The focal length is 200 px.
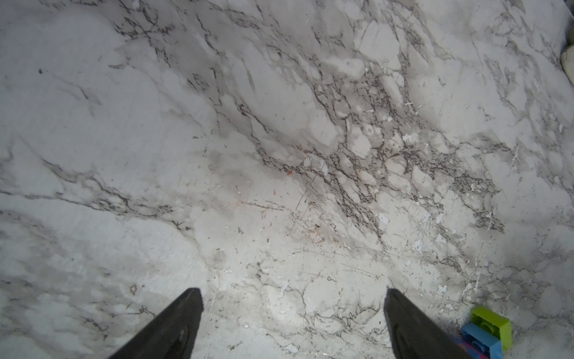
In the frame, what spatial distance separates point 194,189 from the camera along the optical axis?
163mm

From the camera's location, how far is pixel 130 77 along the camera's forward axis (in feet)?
0.478

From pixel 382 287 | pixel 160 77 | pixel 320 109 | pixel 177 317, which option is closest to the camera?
pixel 177 317

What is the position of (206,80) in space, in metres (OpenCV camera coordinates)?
(-0.066, -0.077, 0.160)

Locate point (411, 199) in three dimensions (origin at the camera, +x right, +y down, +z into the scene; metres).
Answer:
(0.137, 0.017, 0.227)

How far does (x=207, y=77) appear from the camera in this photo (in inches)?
6.31

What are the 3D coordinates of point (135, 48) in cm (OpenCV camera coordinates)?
(-11.2, -9.1, 14.6)

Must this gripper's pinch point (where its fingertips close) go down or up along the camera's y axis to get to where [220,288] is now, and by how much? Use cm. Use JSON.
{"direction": "down", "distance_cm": 3.4}

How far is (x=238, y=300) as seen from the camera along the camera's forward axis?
0.584ft

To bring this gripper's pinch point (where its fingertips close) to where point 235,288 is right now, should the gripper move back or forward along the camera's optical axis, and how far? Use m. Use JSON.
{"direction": "forward", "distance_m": 0.081}

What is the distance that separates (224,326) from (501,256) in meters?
0.366

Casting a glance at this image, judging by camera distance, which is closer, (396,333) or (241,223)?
(396,333)

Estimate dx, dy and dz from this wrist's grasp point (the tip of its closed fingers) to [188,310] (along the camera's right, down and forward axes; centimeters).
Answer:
(-4.3, 0.0, -1.1)

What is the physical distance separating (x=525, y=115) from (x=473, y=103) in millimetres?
103

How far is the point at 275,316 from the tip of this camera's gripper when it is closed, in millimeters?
115

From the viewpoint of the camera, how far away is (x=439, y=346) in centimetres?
6.2

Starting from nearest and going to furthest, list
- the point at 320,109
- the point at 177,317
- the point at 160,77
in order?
the point at 177,317 < the point at 160,77 < the point at 320,109

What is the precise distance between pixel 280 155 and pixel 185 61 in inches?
3.95

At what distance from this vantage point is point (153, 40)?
0.148 metres

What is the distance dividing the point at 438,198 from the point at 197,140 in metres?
0.267

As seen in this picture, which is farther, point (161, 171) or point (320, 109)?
point (320, 109)

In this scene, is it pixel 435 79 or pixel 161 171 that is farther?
pixel 435 79

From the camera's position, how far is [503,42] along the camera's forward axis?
25.8 centimetres

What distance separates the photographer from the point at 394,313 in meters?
0.084

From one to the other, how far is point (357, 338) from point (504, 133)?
1.018 feet

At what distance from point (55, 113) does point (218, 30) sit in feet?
0.412

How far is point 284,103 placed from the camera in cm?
18.0
